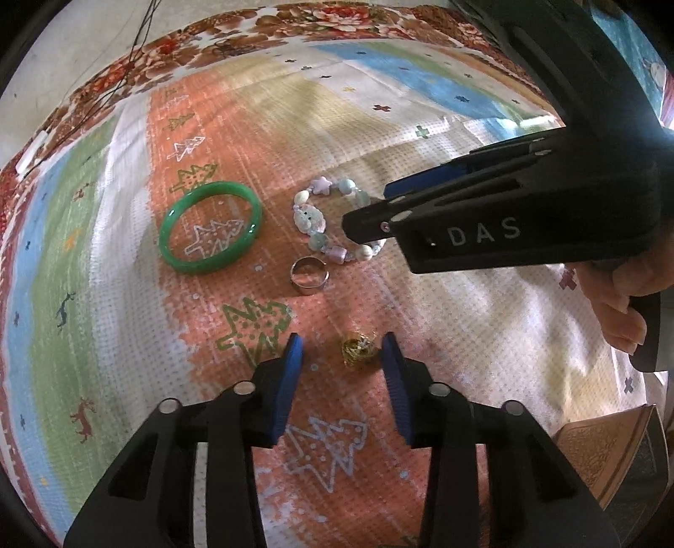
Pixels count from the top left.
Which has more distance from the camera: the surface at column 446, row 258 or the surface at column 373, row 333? the surface at column 373, row 333
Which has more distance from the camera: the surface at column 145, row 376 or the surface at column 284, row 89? the surface at column 284, row 89
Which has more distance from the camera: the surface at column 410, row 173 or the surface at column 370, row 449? the surface at column 410, row 173
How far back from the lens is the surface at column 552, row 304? approximately 132 mm
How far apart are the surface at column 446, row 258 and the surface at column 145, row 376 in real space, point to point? approximately 151 mm
